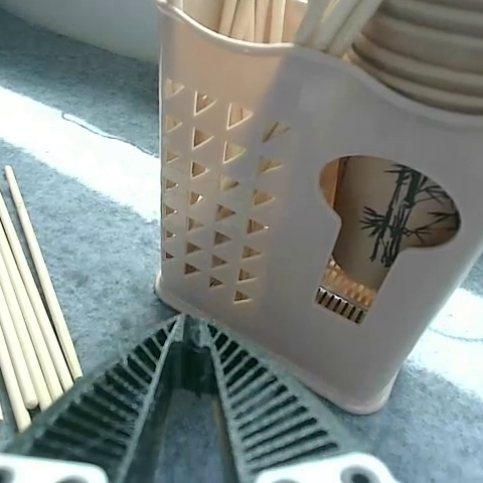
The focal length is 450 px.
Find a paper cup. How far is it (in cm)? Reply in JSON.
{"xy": [392, 208], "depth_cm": 15.9}
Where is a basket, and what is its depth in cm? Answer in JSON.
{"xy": [252, 225], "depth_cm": 19.7}
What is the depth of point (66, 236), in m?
0.293
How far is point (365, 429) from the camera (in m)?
0.218
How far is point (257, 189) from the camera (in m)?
0.182
